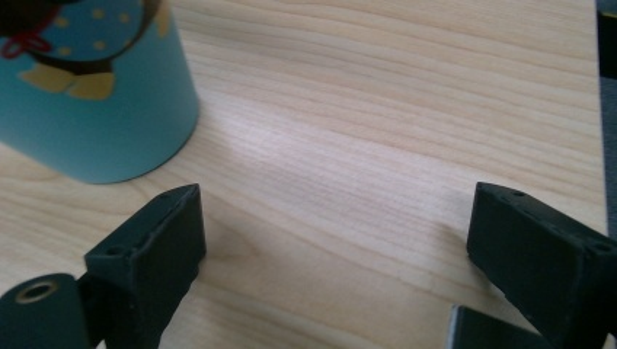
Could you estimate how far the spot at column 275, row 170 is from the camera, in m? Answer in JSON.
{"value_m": 0.117}

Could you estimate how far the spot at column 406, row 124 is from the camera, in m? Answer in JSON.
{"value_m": 0.127}

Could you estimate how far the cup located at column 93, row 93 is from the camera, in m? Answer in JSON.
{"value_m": 0.079}

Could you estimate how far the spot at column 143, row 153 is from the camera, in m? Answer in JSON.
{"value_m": 0.106}

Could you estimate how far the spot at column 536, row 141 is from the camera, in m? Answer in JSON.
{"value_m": 0.122}

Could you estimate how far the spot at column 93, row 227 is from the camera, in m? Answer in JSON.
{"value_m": 0.106}

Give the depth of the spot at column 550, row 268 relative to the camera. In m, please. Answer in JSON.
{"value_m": 0.063}

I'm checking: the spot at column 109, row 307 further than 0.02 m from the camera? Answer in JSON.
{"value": true}

